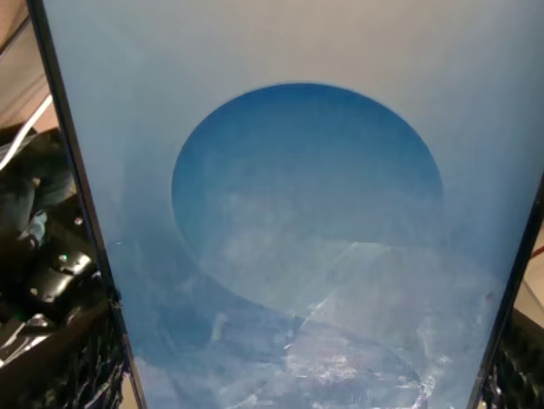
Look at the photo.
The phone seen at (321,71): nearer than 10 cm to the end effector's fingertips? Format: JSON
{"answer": true}

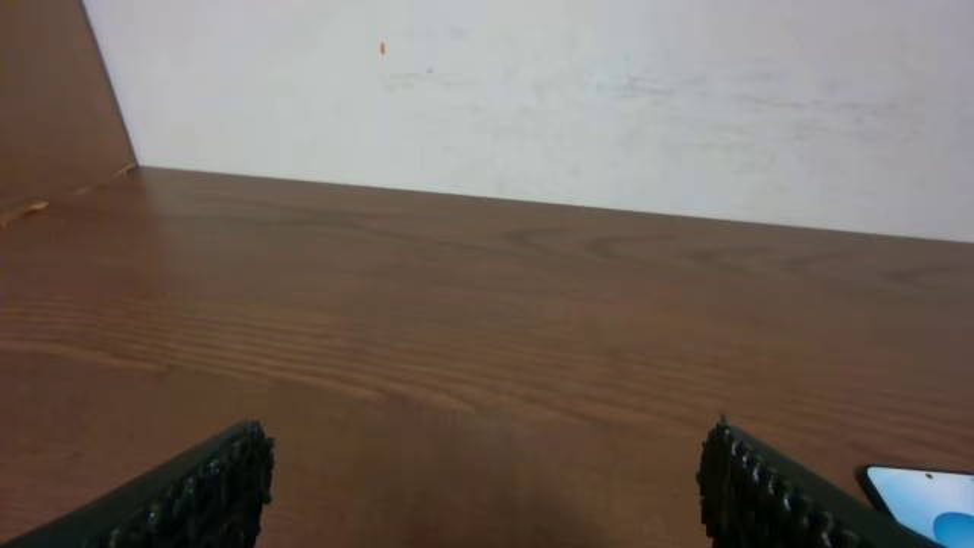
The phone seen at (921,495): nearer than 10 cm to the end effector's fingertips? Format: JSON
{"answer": false}

